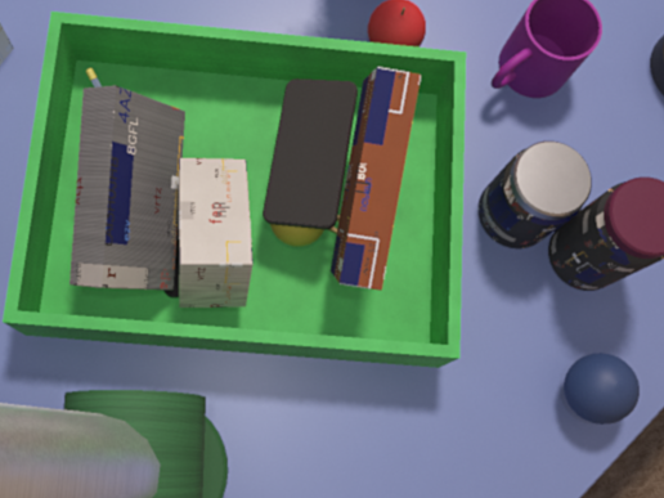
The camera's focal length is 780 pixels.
What's the camera's distance to the jar at pixel x=619, y=234?
The camera is 0.678 m from the jar at pixel x=619, y=234.
For this image, determine the depth of the box at pixel x=126, y=191.
Approximately 0.672 m.
Find the distance between the ball at pixel x=601, y=389 and the camera.
Roughly 0.715 m.
What depth would a depth sensor at the camera report for the phone at pixel x=310, y=153?
It's about 0.734 m away.
please estimate depth for the spot at pixel x=662, y=209
It's 0.688 m away.
